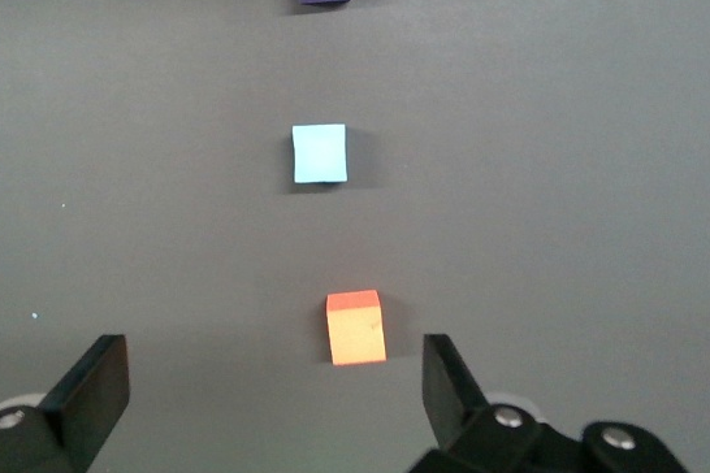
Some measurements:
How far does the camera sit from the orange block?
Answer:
0.56 m
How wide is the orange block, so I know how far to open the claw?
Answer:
0.06 m
